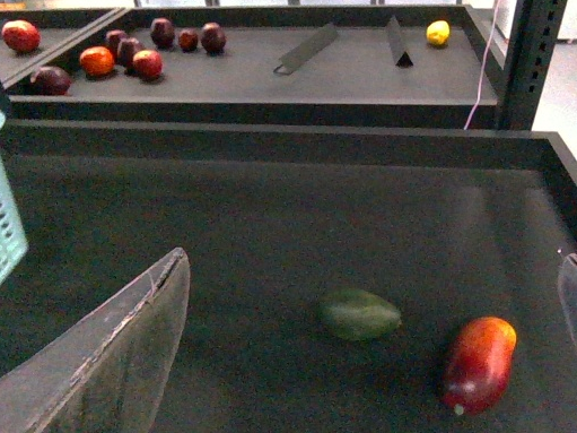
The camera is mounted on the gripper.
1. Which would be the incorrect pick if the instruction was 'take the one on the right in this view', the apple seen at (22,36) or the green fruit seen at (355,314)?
the apple
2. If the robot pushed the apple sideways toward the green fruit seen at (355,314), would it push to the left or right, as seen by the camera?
right
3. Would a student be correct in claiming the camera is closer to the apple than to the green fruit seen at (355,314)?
no
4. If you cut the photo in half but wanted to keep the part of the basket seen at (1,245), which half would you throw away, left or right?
right
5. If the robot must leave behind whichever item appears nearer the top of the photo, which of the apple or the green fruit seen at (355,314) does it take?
the green fruit
